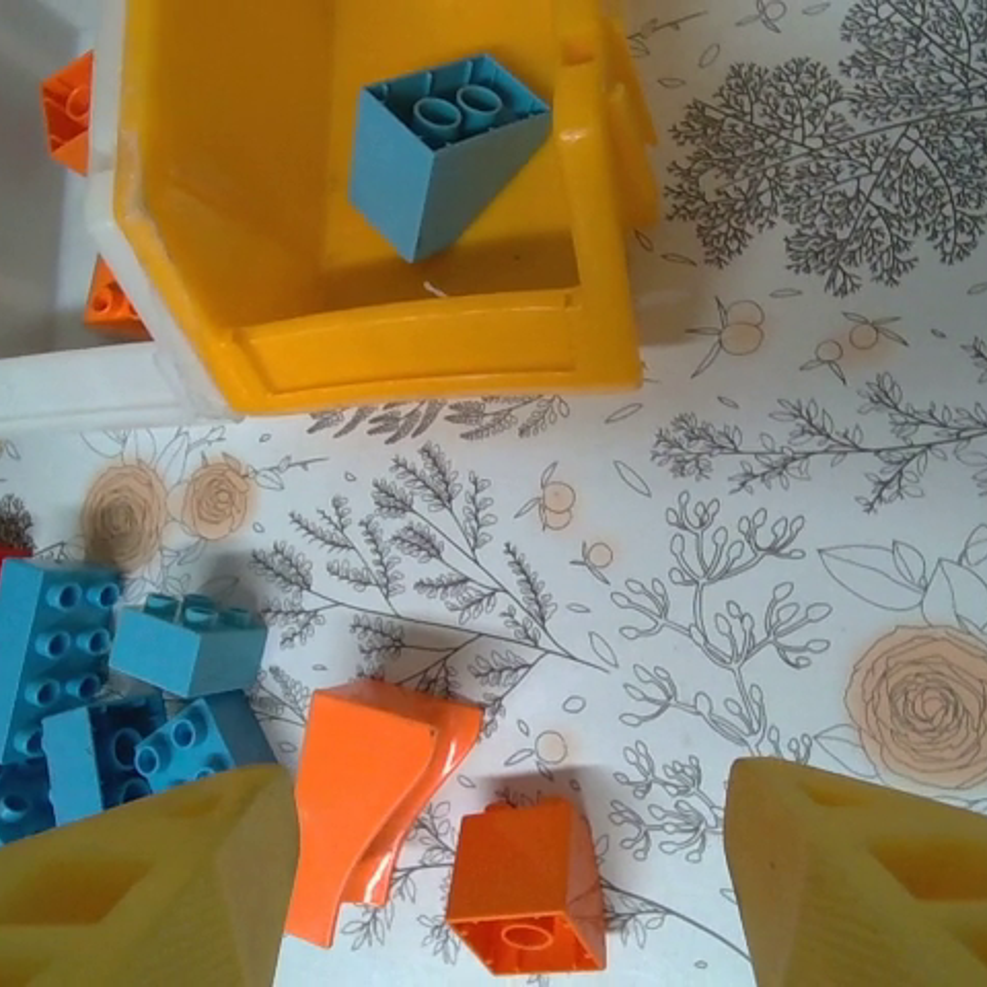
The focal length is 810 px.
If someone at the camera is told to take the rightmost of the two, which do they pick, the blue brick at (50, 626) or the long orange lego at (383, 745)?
The long orange lego

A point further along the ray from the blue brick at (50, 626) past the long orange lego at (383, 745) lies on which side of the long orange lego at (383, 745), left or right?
Right

